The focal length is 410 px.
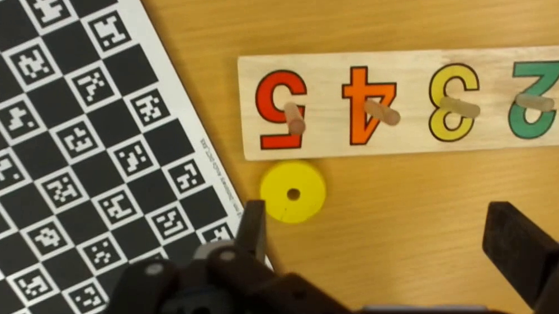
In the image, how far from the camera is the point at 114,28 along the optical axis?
0.664 feet

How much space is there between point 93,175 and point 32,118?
3.9 centimetres

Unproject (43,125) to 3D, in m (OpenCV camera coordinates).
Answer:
(-0.117, -0.015, 0.210)

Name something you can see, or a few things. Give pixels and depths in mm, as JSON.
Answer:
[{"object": "yellow circle", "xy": [298, 176], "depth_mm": 223}, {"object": "wooden board", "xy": [331, 143], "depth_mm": 216}, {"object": "checkered marker board", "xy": [63, 139], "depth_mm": 212}]

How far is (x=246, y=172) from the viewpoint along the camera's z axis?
231 millimetres

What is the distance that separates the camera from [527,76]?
21.0 cm

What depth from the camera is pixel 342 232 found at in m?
0.243

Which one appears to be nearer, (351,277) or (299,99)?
(299,99)

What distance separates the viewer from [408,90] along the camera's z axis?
0.688 ft

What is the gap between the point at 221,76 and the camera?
21.7 centimetres

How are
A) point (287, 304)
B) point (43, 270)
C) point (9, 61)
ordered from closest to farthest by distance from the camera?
point (287, 304) → point (9, 61) → point (43, 270)

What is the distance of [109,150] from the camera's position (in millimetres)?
215

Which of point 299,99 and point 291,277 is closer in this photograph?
point 291,277

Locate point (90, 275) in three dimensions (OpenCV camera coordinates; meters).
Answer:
(-0.103, 0.065, 0.230)

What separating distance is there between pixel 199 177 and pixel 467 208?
15.9 cm

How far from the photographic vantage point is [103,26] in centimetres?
20.2

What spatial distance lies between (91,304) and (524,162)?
0.261m

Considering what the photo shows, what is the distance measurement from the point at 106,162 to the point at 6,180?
0.162ft
